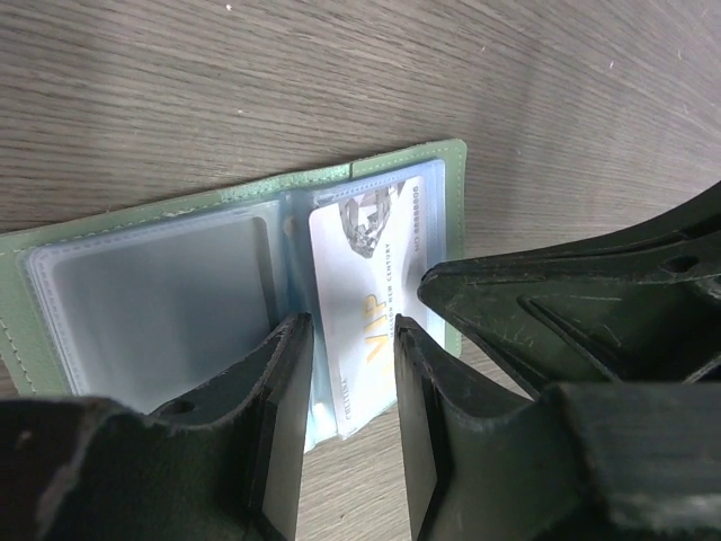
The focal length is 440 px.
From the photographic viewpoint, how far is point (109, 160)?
107mm

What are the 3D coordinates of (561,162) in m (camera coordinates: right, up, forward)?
(0.107, 0.059, 0.236)

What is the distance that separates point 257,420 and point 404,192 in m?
0.111

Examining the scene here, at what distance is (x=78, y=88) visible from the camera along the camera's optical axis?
0.100 metres

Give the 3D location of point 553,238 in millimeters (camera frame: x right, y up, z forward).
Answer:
(109, 20, 250)

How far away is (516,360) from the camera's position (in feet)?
0.518

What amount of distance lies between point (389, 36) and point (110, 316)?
0.402 feet

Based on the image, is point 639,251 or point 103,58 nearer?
point 103,58

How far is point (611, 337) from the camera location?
143 millimetres

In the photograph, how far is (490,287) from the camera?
0.495 feet

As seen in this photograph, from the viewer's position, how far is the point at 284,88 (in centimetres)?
13.0

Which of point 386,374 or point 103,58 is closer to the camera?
point 103,58

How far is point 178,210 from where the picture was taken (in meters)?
0.120

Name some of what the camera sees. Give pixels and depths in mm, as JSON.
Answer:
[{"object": "credit card", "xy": [377, 259], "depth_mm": 159}]

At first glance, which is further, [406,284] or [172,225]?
[406,284]

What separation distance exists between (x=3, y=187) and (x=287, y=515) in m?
0.094

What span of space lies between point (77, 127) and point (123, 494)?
9.6 centimetres

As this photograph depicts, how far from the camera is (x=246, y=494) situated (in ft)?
0.206
